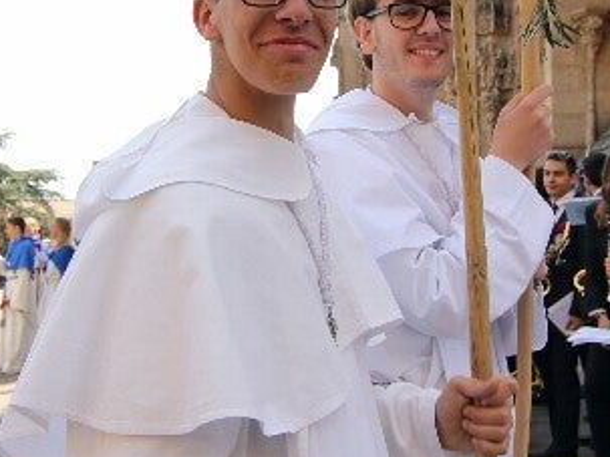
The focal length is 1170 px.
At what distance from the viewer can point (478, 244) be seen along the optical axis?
2033 millimetres

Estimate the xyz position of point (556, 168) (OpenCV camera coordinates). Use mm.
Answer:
(1730, -417, 7999)

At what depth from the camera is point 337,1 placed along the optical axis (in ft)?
6.17

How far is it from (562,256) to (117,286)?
255 inches

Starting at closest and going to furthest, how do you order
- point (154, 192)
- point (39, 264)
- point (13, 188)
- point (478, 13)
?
1. point (154, 192)
2. point (39, 264)
3. point (478, 13)
4. point (13, 188)

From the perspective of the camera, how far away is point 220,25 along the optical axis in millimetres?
1853

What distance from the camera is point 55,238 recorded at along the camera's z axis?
15.1 meters

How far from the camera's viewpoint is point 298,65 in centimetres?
183

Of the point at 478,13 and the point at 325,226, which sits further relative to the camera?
the point at 478,13

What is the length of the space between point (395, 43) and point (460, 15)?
82 centimetres

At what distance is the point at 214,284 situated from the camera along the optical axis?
159 cm

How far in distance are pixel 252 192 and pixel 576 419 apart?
19.9 feet

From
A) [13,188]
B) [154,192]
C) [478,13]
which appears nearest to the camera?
[154,192]

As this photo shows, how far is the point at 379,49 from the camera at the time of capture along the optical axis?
2.91 meters

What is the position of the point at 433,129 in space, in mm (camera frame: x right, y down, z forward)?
(328, -251, 2953)

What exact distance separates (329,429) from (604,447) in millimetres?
5411

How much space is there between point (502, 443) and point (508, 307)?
0.56 metres

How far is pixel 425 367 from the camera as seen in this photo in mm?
2688

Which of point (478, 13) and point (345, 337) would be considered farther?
point (478, 13)

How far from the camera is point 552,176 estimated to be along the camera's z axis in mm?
8001

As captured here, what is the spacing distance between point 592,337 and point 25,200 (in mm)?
41969

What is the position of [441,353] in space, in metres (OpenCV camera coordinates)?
(0.31, 0.29, 2.69)
